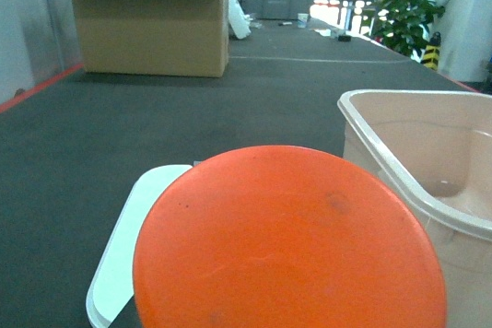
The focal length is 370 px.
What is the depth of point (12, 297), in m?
0.388
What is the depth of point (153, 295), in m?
0.062
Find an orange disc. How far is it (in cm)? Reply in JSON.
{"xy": [290, 276], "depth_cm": 6.0}
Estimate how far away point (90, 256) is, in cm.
44.4
